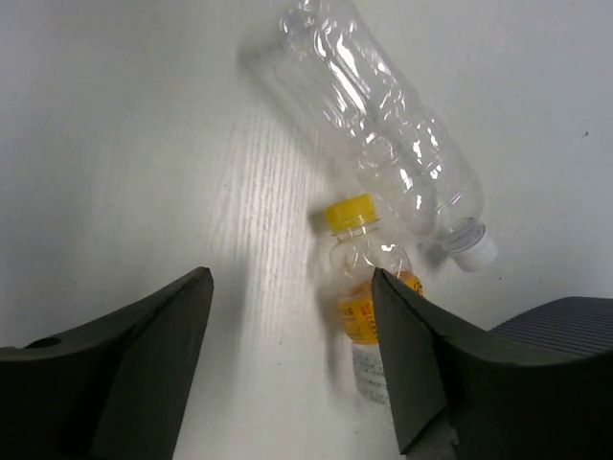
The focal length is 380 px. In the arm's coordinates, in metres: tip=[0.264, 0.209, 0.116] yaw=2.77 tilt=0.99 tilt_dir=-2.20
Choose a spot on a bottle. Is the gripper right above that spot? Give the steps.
Bottle: at (318, 59)
Going straight down, the gripper lands at: (239, 267)
Gap right in the picture ≈ 0.040 m
Gap up in the picture ≈ 0.129 m
Picture right, in the arm's axes = (cos(yaw), sin(yaw)) = (cos(2.77), sin(2.77)) = (-0.932, 0.363)
Picture up, in the arm's axes = (-sin(yaw), cos(yaw)) = (-0.363, -0.932)
Move = gap right × picture right + gap up × picture up = 0.040 × (-0.932, 0.363) + 0.129 × (-0.363, -0.932) = (-0.084, -0.106) m
Goal = tip + move = (0.264, 0.209) + (-0.084, -0.106) = (0.180, 0.103) m
Distance to move = √((-0.084)² + (-0.106)²) = 0.135 m
Lined up (within 0.02 m)? 0.135 ≥ 0.02, so no
